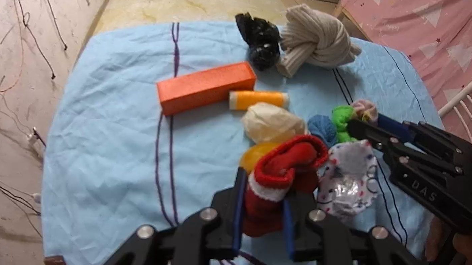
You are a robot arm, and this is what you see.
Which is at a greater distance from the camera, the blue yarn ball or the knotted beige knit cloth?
the knotted beige knit cloth
